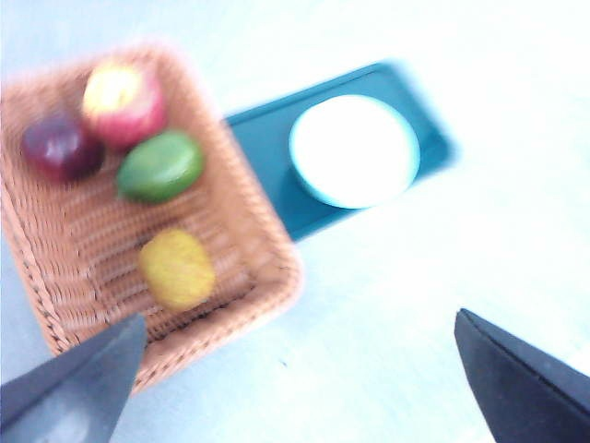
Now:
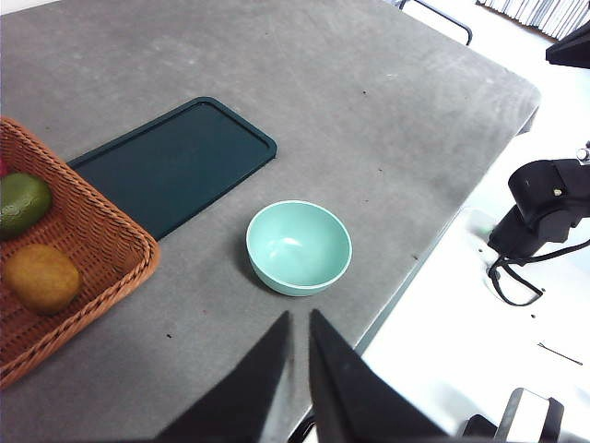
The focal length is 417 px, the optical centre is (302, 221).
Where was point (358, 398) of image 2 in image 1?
on the gripper
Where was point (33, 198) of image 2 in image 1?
[185, 171]
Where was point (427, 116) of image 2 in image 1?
out of view
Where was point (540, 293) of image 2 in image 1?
out of view
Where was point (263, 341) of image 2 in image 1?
on the gripper
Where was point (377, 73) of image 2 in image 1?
out of view
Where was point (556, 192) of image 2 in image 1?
out of view
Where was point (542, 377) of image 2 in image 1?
out of view
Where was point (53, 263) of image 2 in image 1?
[193, 262]
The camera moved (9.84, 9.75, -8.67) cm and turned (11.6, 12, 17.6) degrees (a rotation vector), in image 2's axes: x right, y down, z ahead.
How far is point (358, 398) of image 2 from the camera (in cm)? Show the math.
In image 1: it moves with the camera, so can't triangulate
Depth by eye ≈ 7.7 cm
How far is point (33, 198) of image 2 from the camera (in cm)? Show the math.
In image 1: (185, 171)
Lens distortion: small
With the camera's turn undone = (185, 171) rotated by (-11.6, -12, -17.6) degrees = (86, 310)
Disparity in y = 310 - 198 = 112 px
Pixels from centre = 310 - 221 = 89 px
Depth = (focal length · move down - pixels from centre · move ahead) / disparity = (417 · 9.75 - 89 · (-8.67)) / 112 = (4065.75 - (-771.63)) / 112 = 4837.38 / 112 = 43.2 cm
